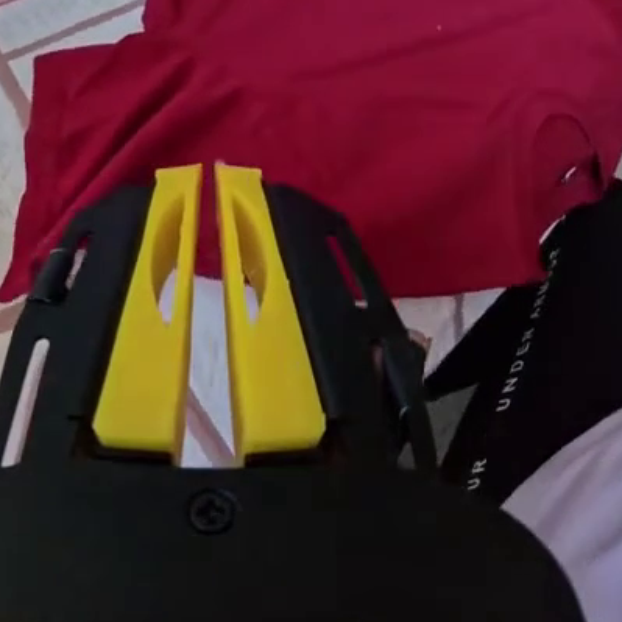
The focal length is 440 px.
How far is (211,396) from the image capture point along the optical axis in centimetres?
21.9

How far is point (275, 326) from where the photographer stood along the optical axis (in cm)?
8.4

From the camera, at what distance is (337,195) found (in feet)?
0.86

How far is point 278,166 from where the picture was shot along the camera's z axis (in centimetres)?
25.8

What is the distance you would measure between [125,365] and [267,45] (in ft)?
0.95

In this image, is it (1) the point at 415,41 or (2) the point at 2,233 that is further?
(1) the point at 415,41

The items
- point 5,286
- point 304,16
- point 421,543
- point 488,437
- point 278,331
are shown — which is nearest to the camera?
point 421,543

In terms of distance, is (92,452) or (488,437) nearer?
(92,452)

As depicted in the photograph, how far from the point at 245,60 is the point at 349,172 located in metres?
0.11

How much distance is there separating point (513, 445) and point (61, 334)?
371 millimetres

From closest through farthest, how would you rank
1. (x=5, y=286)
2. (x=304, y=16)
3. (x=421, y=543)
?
(x=421, y=543)
(x=5, y=286)
(x=304, y=16)

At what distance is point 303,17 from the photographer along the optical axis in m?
0.30

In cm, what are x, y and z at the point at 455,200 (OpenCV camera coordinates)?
(10.0, -6.9, 28.9)

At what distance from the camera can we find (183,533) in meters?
0.05

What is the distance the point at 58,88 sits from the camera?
9.09 inches

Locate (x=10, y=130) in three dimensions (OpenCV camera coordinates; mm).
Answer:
(-194, -110, 220)

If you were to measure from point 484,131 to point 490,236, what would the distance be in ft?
0.27

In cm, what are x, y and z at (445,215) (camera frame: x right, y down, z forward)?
(9.0, -5.8, 28.4)

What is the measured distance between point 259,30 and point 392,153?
140mm

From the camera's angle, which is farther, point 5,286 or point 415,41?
point 415,41

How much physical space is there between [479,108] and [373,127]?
0.10 metres

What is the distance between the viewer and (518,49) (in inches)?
13.97

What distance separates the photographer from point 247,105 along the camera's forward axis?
0.26m
